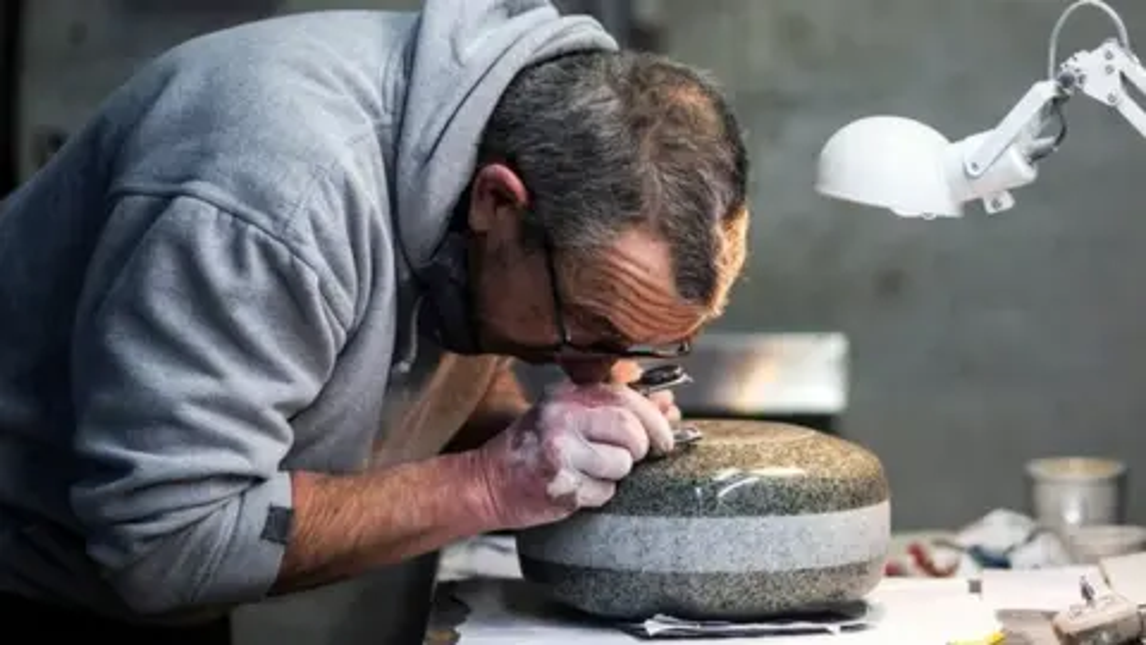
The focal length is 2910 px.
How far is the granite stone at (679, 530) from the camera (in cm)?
165.9
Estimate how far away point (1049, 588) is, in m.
1.80
